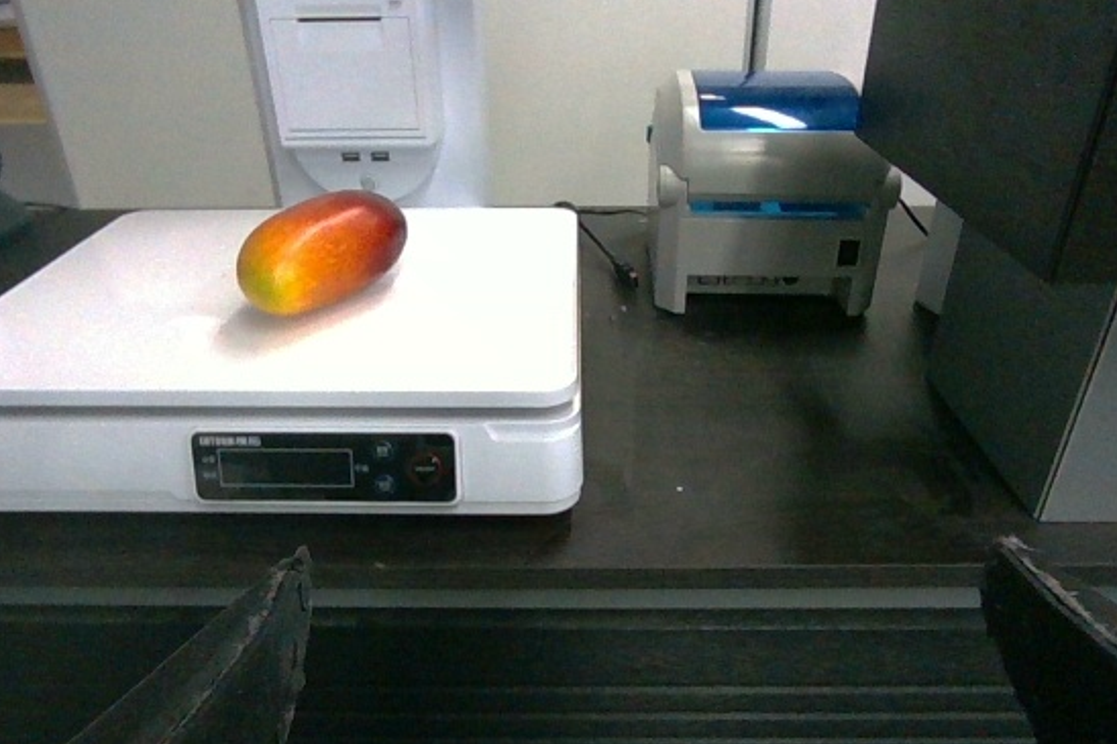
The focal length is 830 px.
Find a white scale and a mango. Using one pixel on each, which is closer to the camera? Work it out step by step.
White scale: pixel (290, 412), depth ≈ 40.0 cm
Mango: pixel (327, 245), depth ≈ 44.5 cm
Depths: 40.0 < 44.5
Closer to the camera: white scale
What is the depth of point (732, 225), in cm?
63.1
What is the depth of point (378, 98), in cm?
63.3
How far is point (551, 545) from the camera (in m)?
0.429
